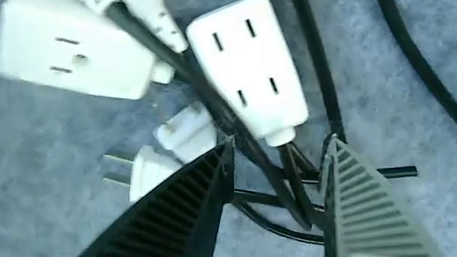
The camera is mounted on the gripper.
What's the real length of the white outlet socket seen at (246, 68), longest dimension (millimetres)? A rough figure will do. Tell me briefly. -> 48 mm.
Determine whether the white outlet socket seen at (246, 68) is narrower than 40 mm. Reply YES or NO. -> YES
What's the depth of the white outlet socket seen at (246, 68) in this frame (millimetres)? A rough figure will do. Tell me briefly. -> Somewhere near 132 mm.
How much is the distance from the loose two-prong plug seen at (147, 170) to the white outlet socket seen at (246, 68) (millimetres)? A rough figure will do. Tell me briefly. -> Estimated: 70 mm.
